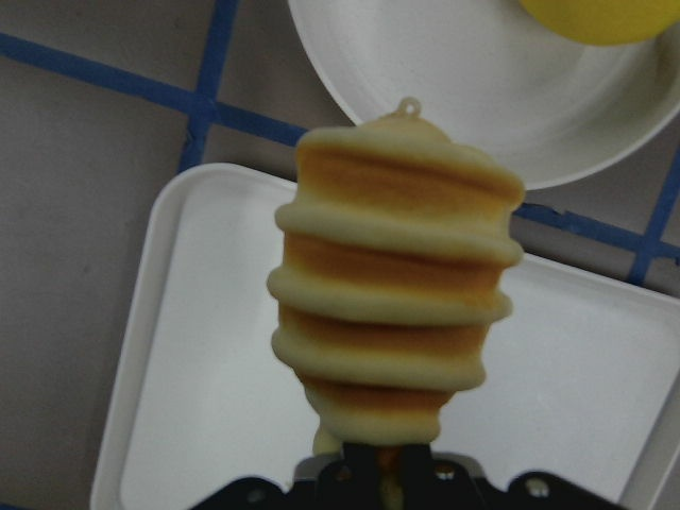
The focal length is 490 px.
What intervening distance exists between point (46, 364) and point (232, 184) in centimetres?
13.5

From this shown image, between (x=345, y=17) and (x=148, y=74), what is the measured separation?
0.093 metres

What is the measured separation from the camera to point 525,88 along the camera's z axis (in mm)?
232

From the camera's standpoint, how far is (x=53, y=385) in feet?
0.832

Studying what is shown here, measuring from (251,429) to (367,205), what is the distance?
19.5 centimetres

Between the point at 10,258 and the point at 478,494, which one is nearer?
the point at 478,494

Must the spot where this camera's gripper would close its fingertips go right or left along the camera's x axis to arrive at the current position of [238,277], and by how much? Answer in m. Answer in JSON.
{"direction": "left", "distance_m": 0.065}

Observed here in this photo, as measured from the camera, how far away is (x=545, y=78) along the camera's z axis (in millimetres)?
232

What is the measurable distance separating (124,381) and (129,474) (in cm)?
5.8

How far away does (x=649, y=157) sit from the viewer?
0.813ft

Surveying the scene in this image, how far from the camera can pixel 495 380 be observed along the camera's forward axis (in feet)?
0.879

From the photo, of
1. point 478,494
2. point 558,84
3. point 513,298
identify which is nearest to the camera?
point 478,494

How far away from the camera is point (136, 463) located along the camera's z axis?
10.42 inches

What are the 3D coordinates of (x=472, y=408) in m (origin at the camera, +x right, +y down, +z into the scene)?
(0.069, 0.087, 0.271)

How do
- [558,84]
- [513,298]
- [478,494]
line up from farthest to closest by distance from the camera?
[513,298] > [558,84] > [478,494]

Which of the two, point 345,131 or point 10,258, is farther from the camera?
point 10,258

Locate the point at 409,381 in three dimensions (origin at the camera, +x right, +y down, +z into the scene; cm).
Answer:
(1.5, 3.0, 11.3)

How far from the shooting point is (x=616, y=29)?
0.188 metres

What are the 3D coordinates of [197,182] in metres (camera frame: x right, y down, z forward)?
(-0.070, -0.033, 0.231)

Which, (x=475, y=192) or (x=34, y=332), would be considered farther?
(x=34, y=332)

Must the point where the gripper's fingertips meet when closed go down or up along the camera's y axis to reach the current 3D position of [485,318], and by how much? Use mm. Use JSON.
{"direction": "up", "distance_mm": 44}

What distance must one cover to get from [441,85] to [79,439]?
0.854 feet

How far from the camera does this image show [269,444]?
0.879ft

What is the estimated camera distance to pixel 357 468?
115 millimetres

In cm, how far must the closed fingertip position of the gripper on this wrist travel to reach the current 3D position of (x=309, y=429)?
11.8

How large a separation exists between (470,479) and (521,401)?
0.177m

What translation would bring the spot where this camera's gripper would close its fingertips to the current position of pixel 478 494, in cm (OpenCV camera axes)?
(1.8, -0.8, -5.4)
